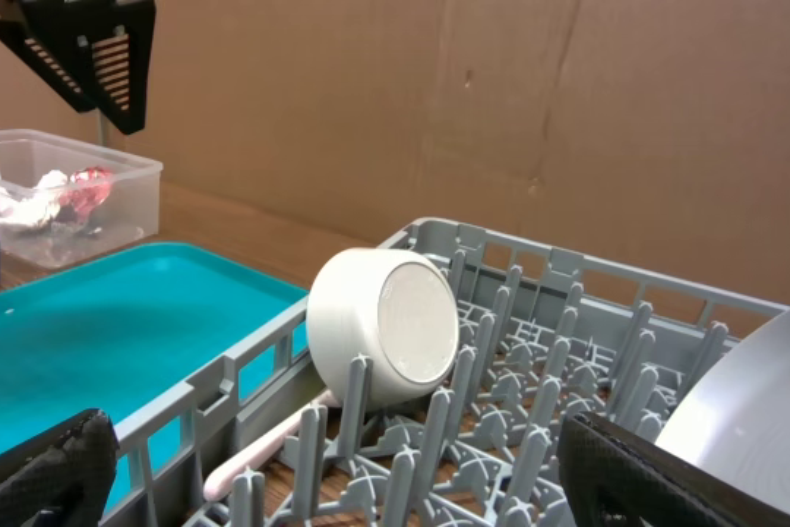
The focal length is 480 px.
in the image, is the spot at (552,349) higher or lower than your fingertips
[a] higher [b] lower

a

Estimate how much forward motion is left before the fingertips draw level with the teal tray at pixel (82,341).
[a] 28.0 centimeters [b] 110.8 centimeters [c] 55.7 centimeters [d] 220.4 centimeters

a

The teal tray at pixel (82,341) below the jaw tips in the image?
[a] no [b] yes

a

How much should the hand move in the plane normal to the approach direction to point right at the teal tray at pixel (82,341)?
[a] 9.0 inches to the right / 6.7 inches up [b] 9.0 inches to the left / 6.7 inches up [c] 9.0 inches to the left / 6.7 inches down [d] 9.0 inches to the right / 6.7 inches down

c

